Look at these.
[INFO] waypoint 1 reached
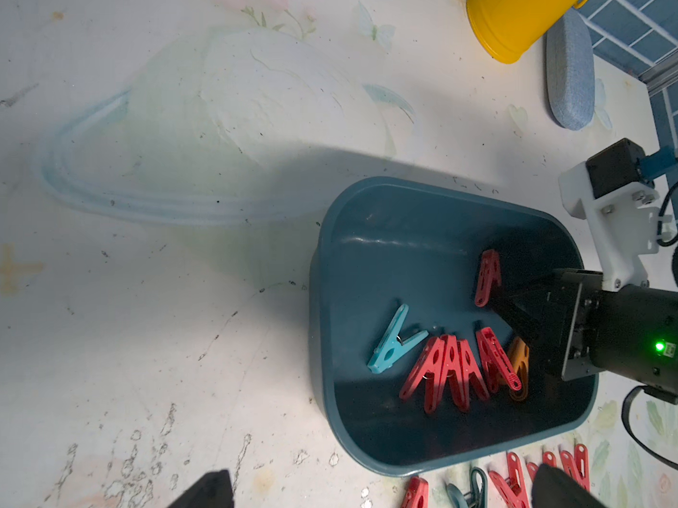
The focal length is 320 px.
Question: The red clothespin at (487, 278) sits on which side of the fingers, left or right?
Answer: right

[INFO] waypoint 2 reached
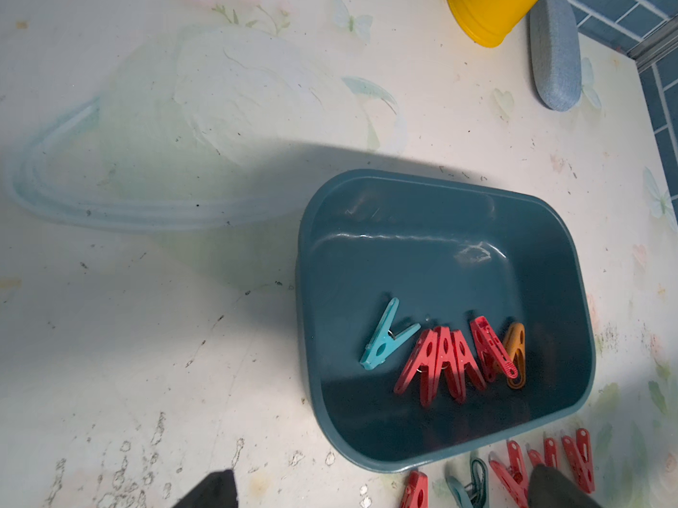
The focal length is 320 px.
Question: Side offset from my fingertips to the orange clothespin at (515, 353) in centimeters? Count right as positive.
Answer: 12.3

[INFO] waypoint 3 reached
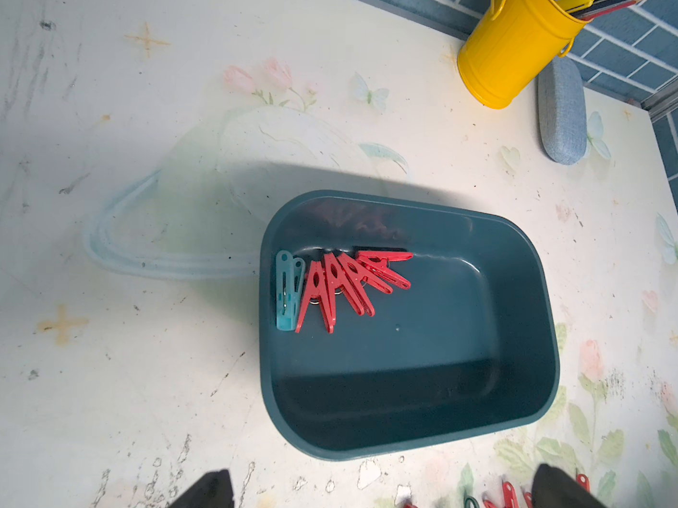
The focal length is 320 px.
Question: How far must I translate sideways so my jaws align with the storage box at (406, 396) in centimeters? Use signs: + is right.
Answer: 2.0

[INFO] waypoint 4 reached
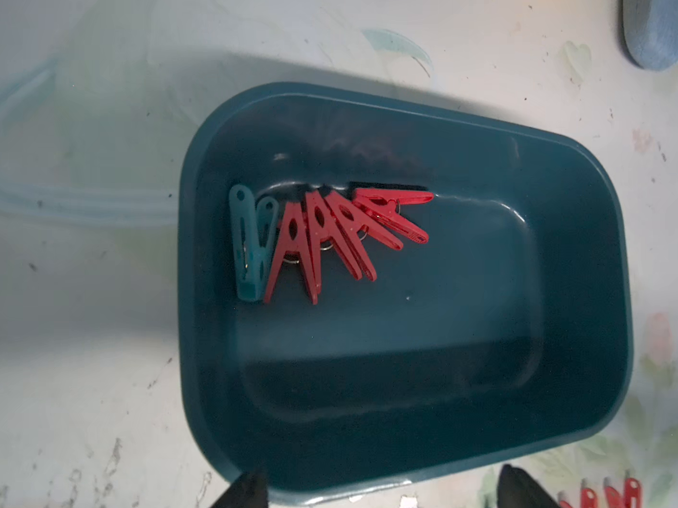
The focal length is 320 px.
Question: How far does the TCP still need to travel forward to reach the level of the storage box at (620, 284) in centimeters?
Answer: 12.2

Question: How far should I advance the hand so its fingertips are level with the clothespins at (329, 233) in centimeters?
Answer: 12.5

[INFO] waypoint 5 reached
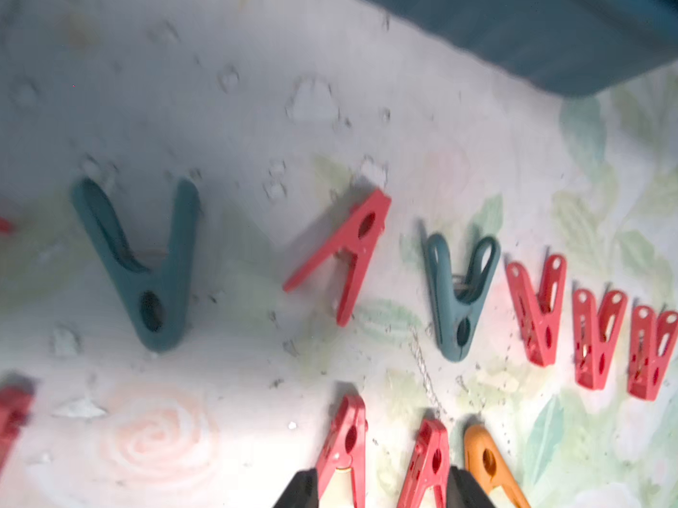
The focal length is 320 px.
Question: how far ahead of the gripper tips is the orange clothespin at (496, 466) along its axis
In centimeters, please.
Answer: 4.9

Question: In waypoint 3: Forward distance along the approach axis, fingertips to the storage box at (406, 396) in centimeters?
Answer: 14.9

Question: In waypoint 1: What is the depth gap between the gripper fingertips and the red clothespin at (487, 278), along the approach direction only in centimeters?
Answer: 20.4

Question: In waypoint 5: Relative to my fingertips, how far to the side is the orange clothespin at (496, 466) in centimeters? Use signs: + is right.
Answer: 5.9

